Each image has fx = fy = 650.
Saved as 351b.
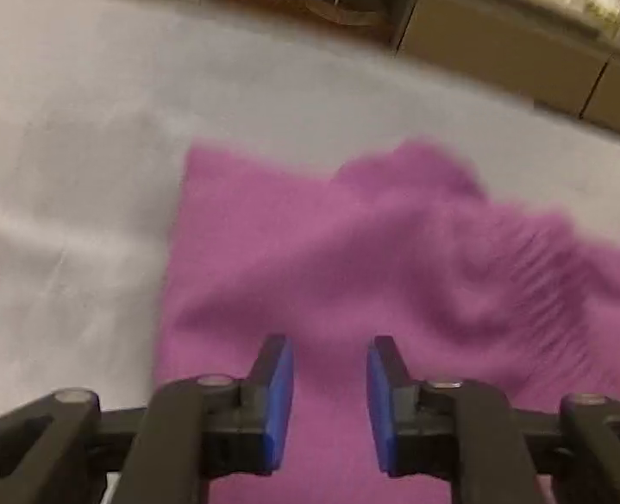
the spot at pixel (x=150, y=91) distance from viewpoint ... 0.404 meters
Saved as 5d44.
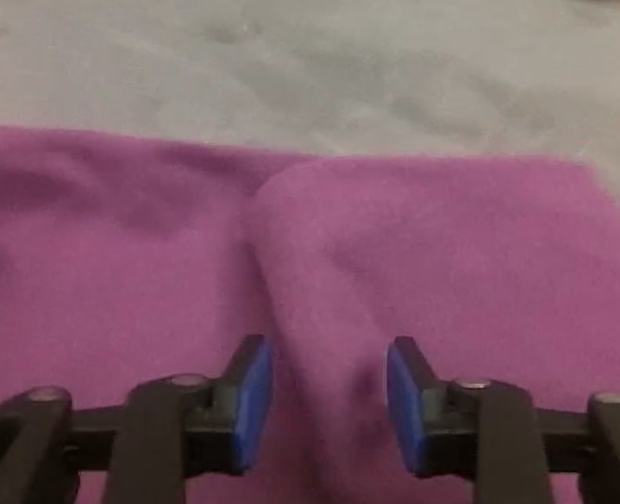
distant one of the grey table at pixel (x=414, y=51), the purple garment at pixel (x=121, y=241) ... The grey table
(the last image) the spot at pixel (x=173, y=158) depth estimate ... 0.233 meters
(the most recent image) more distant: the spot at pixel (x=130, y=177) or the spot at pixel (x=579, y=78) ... The spot at pixel (x=579, y=78)
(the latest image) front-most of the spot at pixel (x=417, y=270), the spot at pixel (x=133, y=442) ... The spot at pixel (x=133, y=442)
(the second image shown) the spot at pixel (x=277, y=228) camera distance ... 0.193 meters
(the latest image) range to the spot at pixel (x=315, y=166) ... 0.209 meters
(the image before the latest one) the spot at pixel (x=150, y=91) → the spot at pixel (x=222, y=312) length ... 0.220 meters
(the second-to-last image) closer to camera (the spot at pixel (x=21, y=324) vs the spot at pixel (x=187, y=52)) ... The spot at pixel (x=21, y=324)
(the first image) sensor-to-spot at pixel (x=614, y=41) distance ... 1.620 meters
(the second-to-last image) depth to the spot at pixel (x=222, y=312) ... 0.240 meters
